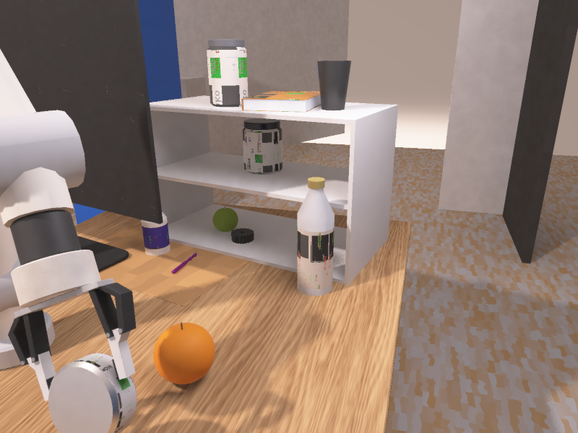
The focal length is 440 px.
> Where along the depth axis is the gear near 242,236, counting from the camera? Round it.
The camera is 1.01 meters from the gear near 242,236.
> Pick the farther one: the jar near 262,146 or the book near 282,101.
The jar is farther.
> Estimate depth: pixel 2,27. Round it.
The depth is 0.82 meters.
